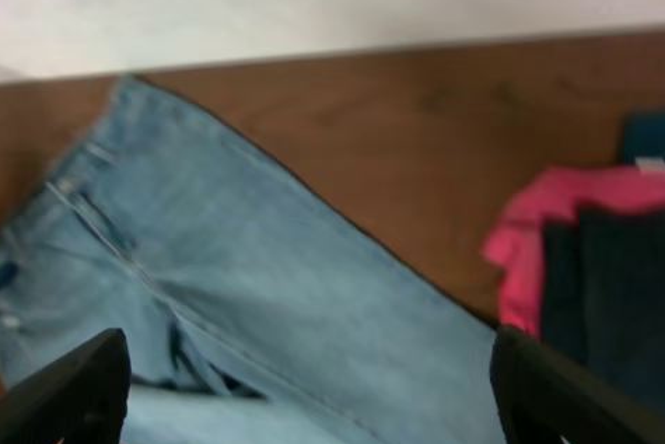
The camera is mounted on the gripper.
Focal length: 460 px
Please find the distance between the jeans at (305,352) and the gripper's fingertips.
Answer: about 443 millimetres
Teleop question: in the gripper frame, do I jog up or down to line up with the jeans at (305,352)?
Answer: down
